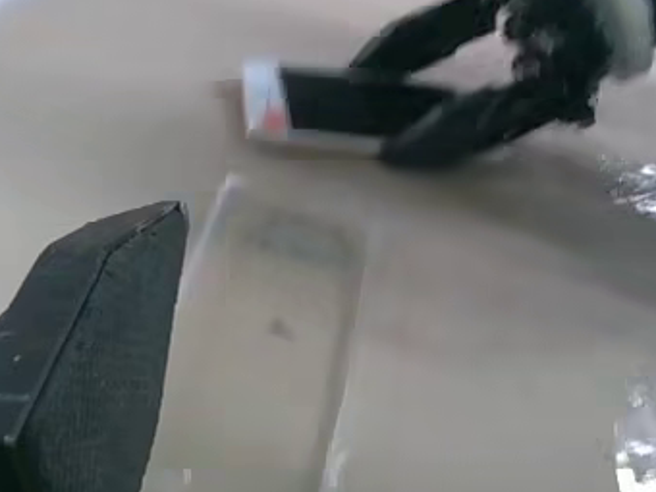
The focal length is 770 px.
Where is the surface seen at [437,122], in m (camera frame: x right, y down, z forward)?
(0.042, -0.048, 0.289)

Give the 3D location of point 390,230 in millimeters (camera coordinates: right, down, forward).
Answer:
(22, -6, 268)

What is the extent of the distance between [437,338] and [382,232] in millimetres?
48

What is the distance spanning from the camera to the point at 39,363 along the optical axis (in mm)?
64

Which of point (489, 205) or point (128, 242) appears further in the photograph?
point (489, 205)

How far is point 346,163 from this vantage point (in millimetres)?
294

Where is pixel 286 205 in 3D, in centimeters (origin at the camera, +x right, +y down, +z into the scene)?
(-1.4, -1.5, 26.7)

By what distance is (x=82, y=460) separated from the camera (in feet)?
0.226

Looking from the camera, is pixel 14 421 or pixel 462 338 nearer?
pixel 14 421

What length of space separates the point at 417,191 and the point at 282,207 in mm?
55

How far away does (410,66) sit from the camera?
0.342 metres

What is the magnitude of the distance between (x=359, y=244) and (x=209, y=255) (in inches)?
2.01

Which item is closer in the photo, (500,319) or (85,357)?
(85,357)

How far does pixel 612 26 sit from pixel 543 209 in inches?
2.93

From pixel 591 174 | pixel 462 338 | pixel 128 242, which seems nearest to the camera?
pixel 128 242

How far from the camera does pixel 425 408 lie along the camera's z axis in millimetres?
213

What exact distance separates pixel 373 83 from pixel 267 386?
0.169m

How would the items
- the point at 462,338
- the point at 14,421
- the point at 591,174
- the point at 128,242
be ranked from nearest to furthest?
the point at 14,421
the point at 128,242
the point at 462,338
the point at 591,174

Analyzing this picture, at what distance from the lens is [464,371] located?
0.741 feet

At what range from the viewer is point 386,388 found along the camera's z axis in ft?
0.707

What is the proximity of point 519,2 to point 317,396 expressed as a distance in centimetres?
17.3

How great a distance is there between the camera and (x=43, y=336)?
0.066m

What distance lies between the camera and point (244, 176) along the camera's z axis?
0.273 meters
